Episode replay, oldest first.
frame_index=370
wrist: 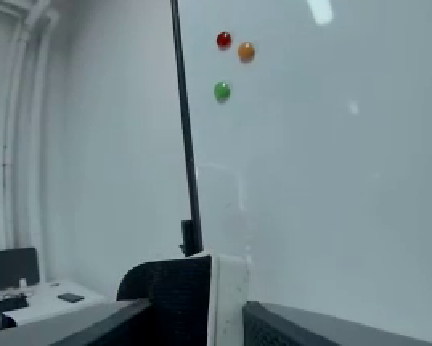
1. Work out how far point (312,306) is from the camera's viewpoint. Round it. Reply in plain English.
Looks like 31cm.
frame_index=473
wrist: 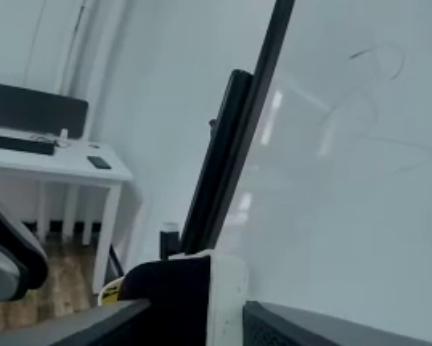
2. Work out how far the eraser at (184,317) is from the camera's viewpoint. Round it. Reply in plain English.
9cm or so.
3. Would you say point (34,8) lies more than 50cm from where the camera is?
yes
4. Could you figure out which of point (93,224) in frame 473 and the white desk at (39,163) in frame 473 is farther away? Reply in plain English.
It's point (93,224) in frame 473.
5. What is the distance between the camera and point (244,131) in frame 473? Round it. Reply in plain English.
About 20cm from the camera.
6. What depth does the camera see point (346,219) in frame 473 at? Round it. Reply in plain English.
About 13cm from the camera.
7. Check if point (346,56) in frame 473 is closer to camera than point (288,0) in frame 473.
yes
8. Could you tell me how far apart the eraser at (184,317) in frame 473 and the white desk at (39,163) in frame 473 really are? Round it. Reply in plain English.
My estimate is 109cm.
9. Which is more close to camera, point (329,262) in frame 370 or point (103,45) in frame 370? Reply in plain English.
Point (329,262) in frame 370 is closer to the camera.
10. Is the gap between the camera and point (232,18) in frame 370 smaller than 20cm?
no
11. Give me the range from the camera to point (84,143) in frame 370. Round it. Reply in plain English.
The camera is 145cm from point (84,143) in frame 370.
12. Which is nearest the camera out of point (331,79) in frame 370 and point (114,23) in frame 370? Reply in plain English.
Point (331,79) in frame 370, by the look of it.
